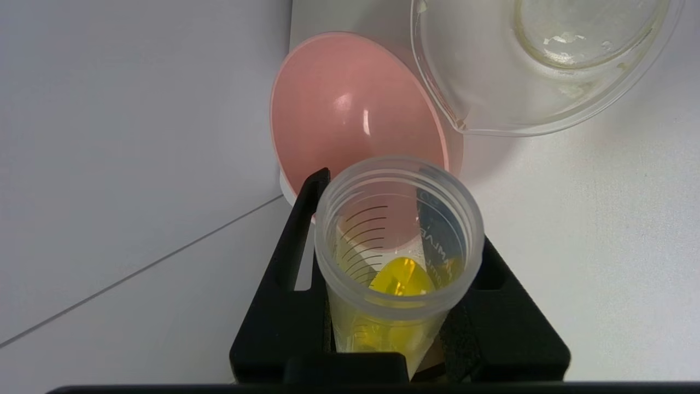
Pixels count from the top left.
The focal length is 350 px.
depth of the pink bowl at pixel x=350, y=114
Around 28.8 centimeters.
In this image, is the surface at x=327, y=19 over 67 centimeters away from the camera? Reply YES or NO.
NO
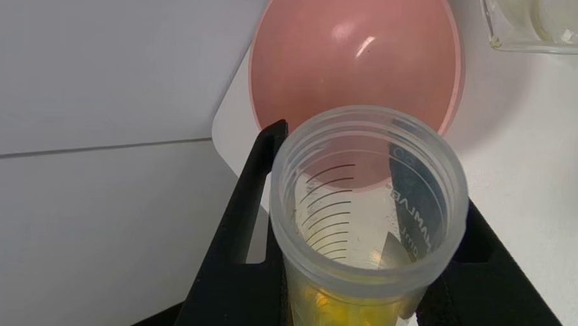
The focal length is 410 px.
depth of the surface at x=157, y=229
Around 51.4 centimeters.
In this image, is the surface at x=197, y=61 over 50 centimeters away from the camera? Reply YES or NO.
NO
